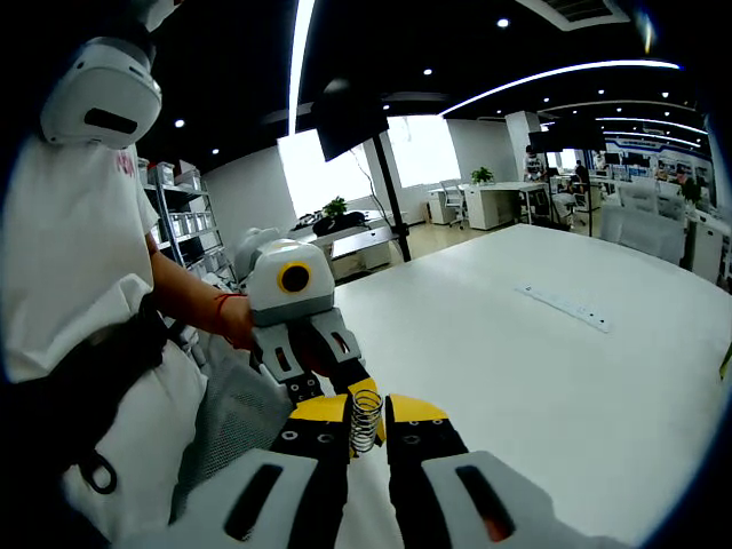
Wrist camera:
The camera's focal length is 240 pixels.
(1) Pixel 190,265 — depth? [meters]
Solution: 2.005 m
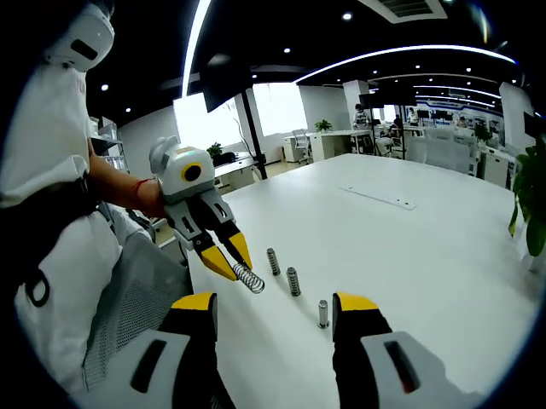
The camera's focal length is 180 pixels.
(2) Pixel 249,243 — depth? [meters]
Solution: 0.455 m
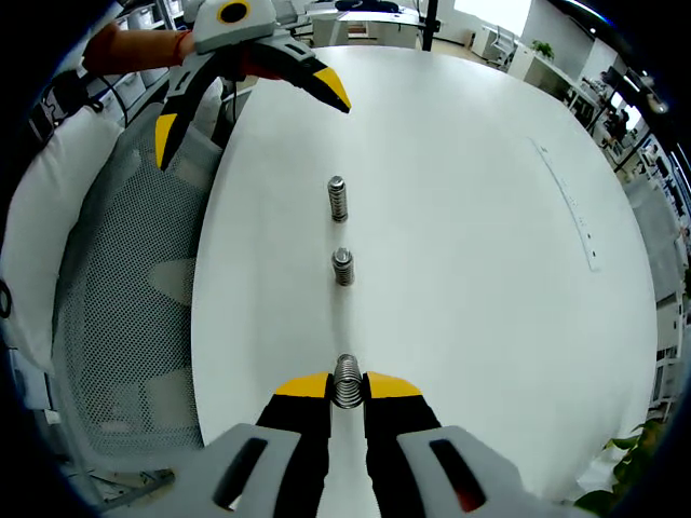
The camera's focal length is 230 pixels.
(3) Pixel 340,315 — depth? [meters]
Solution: 0.204 m
